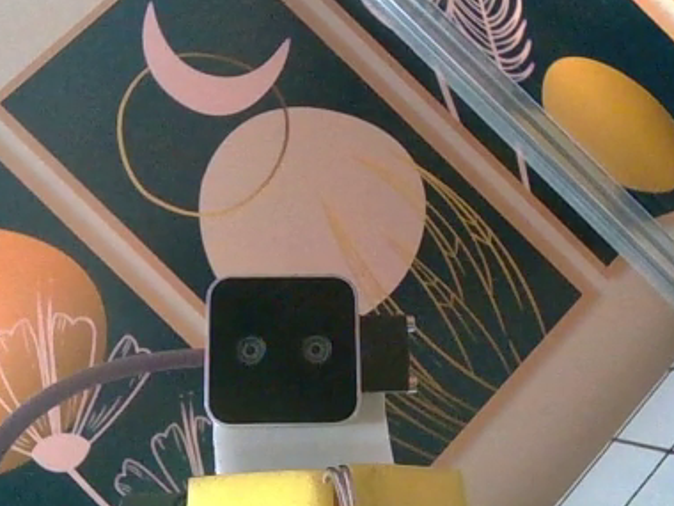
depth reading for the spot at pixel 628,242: 79.9 centimetres
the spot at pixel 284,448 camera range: 18.8 centimetres
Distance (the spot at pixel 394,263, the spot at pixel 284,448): 60.6 centimetres
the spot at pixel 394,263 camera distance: 78.7 centimetres
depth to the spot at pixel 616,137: 73.4 centimetres
